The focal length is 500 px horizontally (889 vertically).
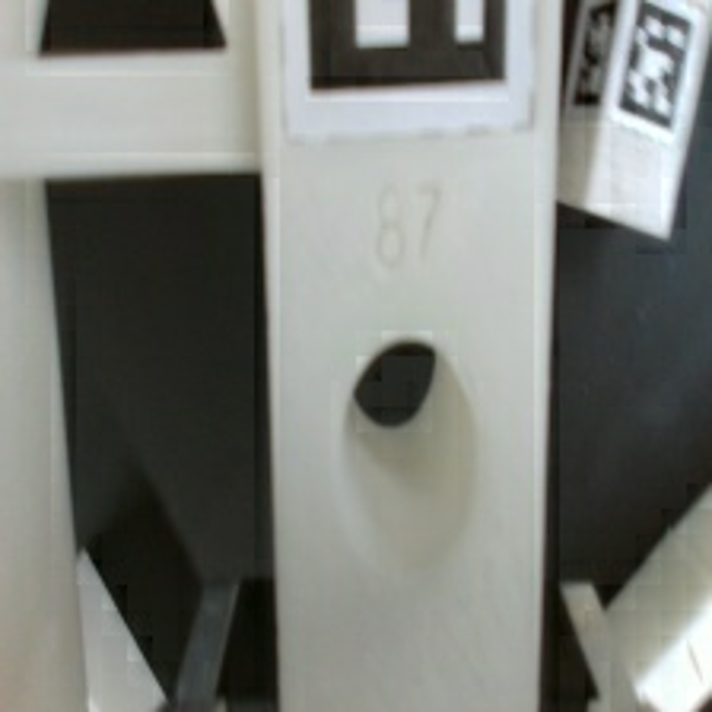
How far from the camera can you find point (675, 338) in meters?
0.21

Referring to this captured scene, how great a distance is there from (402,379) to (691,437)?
0.12m

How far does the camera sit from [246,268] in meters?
0.20

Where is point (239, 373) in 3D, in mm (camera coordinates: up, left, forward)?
(-5, 50, 208)

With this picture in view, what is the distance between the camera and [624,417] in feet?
0.70

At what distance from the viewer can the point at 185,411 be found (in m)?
0.21

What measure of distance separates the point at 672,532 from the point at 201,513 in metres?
0.20

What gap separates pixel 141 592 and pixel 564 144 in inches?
7.99

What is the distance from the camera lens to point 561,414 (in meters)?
0.21

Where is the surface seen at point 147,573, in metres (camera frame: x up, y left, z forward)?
(-0.055, 0.093, 0.219)

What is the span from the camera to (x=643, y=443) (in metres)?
0.21

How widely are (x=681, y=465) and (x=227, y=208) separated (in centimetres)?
20.0

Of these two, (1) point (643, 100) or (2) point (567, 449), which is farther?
(2) point (567, 449)

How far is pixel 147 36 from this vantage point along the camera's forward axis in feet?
0.62

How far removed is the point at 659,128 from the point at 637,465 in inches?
3.37

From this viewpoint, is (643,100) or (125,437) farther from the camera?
(125,437)

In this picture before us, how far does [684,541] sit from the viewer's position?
21.0cm

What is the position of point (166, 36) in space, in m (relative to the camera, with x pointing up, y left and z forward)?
(0.066, 0.073, 0.189)

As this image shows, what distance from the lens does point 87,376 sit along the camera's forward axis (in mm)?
207

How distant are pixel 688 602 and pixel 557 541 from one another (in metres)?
0.05

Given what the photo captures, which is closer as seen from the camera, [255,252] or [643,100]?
[643,100]
